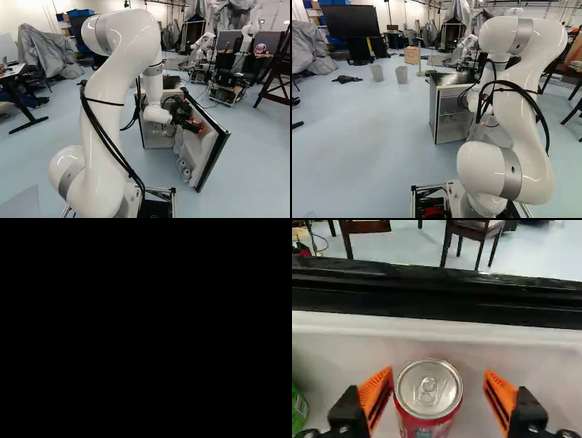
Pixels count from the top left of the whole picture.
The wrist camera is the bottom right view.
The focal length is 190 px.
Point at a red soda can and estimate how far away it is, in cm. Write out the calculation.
Pixel: (423, 427)
Endpoints: (394, 405), (460, 405)
Span in the image = 460 - 394 = 66 px
True span: about 5.0 cm
Distance = focal length * true span / span in the image = 190 * 5.0 / 66 = 14.4 cm
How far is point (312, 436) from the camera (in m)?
0.107
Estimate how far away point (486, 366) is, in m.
0.188
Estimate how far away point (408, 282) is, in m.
0.126
